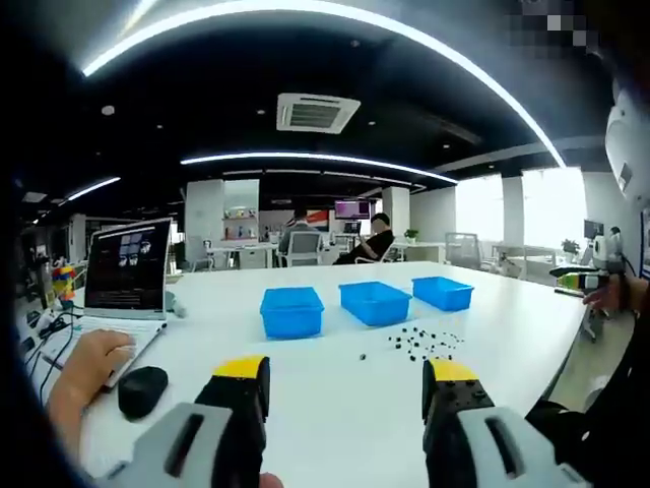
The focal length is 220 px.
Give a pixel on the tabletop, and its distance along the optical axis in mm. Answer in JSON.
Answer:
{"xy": [335, 408], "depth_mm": 201}

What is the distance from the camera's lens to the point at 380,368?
0.280 meters

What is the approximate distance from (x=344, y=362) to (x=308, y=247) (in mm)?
2631

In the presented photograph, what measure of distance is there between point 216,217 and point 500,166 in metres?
6.459

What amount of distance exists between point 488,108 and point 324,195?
409.7 cm

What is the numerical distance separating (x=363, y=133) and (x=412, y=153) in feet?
3.852

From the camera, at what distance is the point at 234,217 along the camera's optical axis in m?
3.690

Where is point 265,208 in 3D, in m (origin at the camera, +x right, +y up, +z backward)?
(-1.792, 1.298, -4.807)

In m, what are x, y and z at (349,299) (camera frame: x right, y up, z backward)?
(0.023, -0.087, -0.510)

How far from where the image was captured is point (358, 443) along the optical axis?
148mm

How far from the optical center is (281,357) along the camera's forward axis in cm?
30.7

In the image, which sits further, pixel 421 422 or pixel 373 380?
pixel 373 380

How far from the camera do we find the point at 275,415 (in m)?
0.183

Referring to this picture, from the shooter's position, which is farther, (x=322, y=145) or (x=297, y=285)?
(x=322, y=145)

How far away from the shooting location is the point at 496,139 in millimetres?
2359

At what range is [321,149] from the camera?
351.9 centimetres

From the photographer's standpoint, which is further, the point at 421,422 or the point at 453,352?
the point at 453,352

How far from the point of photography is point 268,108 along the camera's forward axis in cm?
205.3
